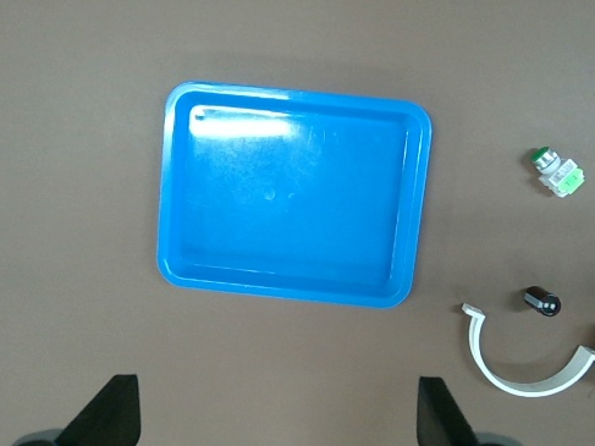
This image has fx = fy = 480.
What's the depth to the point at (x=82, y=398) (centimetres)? approx. 68.4 cm
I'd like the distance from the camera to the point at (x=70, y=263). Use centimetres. approx. 65.6 cm
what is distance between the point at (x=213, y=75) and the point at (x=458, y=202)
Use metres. approx. 0.359 m
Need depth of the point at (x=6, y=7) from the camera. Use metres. approx. 0.614 m
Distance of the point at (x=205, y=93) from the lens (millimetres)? approx. 592 mm
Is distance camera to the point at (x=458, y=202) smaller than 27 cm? no
